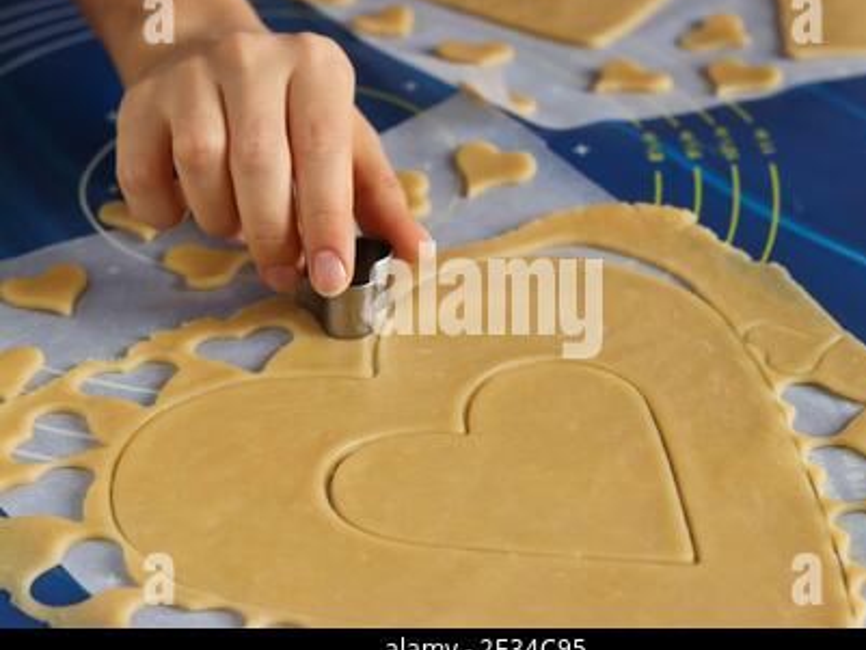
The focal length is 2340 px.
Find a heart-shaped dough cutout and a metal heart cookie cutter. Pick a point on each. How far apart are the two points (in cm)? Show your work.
Heart-shaped dough cutout: at (528, 476), depth ≈ 62.8 cm
Metal heart cookie cutter: at (357, 296), depth ≈ 67.5 cm
Offset across the image ≈ 6.9 cm
Depth offset = 67.5 - 62.8 = 4.7 cm
Distance = sqrt(offset across the image^2 + depth offset^2) = sqrt(6.9^2 + 4.7^2) = 8.3 cm
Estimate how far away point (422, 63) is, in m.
0.816
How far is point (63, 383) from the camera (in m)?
0.664
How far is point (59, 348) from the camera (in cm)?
68.0
